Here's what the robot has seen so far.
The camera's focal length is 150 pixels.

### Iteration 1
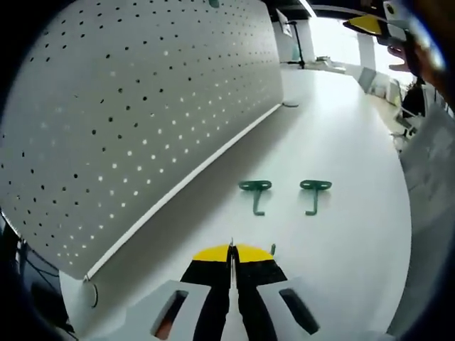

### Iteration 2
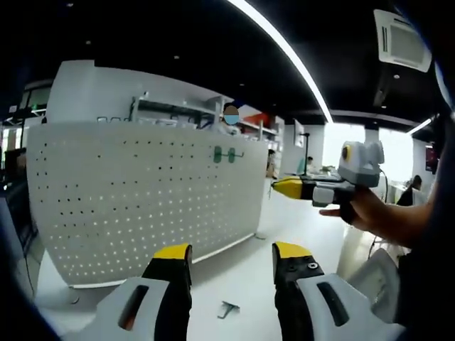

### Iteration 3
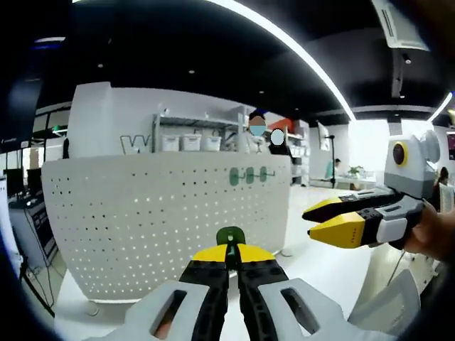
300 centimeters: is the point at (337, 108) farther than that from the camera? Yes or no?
yes
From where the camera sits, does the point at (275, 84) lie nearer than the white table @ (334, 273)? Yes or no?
no
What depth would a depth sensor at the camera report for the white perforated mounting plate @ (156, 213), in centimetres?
27.5 centimeters
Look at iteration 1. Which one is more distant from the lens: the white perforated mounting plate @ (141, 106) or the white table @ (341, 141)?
the white table
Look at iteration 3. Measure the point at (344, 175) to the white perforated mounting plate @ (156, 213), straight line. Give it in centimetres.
372.0 centimeters
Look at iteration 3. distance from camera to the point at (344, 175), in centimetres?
275.6 centimeters
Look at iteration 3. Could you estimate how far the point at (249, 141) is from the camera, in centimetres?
175.1 centimeters
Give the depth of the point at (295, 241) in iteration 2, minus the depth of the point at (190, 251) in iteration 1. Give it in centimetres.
36.3 centimeters
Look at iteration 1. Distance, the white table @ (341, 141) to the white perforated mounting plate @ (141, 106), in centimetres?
35.3 centimeters
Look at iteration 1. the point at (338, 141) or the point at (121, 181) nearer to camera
the point at (121, 181)
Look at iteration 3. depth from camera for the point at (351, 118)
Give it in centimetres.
351.0 centimeters
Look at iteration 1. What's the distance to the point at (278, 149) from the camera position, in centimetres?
26.7 centimeters
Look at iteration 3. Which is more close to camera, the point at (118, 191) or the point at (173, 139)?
the point at (118, 191)
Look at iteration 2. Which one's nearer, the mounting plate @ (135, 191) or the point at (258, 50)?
the mounting plate @ (135, 191)
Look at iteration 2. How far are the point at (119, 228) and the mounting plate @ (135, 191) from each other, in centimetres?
8.8 centimeters
